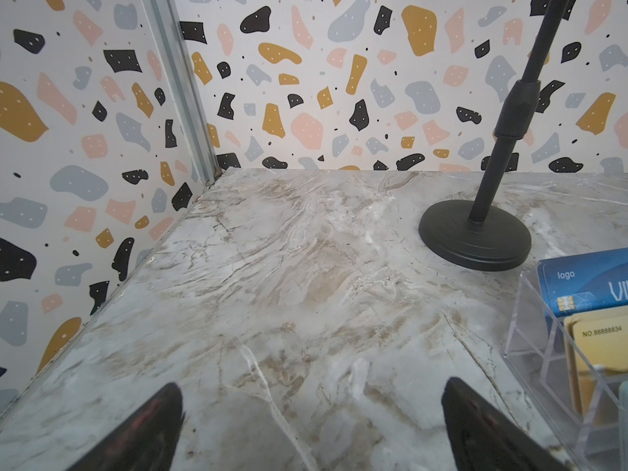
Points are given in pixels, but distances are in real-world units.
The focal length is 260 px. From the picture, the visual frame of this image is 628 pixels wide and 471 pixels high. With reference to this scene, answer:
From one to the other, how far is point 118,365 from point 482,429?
257 millimetres

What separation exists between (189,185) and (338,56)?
32.3 centimetres

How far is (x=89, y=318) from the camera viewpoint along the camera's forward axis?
1.018 feet

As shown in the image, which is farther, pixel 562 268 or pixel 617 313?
pixel 562 268

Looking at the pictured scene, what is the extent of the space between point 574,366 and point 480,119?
38.5cm

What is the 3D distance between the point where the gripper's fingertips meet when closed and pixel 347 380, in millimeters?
117

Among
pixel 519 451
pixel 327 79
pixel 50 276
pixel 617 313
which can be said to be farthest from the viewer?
pixel 327 79

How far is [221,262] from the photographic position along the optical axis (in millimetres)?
304

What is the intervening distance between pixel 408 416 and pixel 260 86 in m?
0.461

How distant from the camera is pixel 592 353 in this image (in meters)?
0.150

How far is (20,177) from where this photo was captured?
25.2 centimetres

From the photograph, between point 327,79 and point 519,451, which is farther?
point 327,79

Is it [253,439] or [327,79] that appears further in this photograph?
[327,79]

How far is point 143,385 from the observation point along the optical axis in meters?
0.200

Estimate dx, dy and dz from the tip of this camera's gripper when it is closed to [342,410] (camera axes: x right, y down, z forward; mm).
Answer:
(22, 59, 88)

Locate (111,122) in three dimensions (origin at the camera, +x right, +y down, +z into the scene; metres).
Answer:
(-0.256, -0.133, 0.340)

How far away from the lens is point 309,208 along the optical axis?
1.257ft

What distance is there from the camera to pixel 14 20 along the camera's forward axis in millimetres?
248

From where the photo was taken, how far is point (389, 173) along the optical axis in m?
0.455

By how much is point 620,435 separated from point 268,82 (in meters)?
0.504

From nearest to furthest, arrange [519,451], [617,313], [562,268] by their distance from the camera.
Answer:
[519,451] → [617,313] → [562,268]

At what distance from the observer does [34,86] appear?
0.262m

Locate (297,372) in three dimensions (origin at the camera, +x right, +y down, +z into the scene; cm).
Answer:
(-1.3, 10.0, 20.2)

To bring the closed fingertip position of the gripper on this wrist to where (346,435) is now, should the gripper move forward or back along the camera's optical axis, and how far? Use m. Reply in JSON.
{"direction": "forward", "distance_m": 0.077}

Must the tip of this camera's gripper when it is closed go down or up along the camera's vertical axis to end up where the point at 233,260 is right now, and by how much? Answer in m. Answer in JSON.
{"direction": "up", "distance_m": 0.027}

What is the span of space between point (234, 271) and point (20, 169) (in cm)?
21.7

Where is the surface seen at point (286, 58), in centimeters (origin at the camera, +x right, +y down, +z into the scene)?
(-4.2, -25.3, 41.9)
